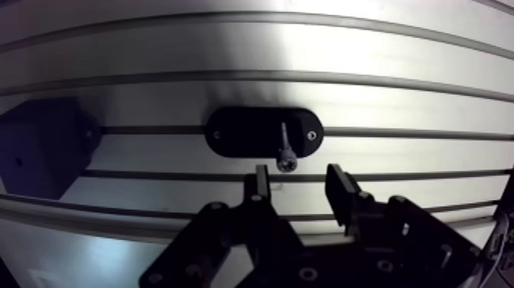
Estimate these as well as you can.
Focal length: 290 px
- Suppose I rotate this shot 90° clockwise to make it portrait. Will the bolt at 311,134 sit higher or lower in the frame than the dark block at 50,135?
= lower
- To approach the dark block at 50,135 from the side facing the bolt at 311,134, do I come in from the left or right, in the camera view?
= right
